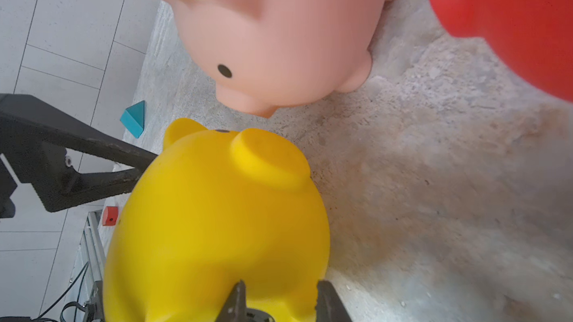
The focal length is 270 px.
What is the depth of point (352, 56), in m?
0.130
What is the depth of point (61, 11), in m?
0.525
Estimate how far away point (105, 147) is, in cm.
15.2
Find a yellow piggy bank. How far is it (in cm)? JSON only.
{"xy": [225, 219], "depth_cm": 10.0}
